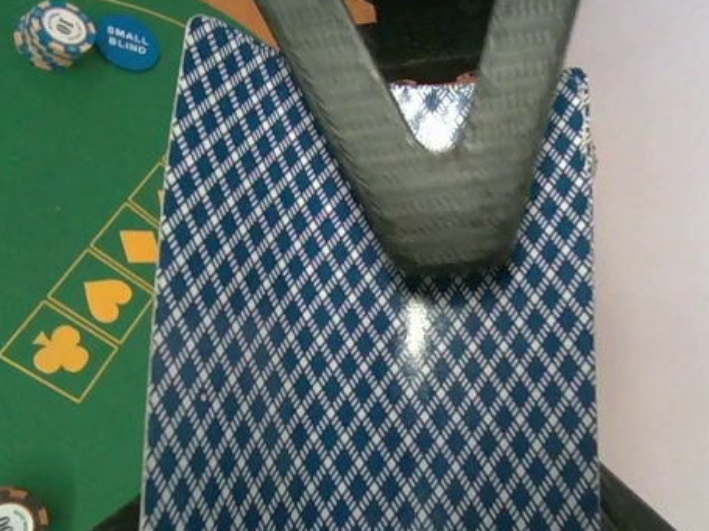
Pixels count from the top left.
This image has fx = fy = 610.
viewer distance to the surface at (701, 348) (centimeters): 54.5
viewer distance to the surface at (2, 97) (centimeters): 42.4
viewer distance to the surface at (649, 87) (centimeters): 61.4
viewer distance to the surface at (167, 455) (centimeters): 6.4
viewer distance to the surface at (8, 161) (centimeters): 41.5
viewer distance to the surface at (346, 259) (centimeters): 7.8
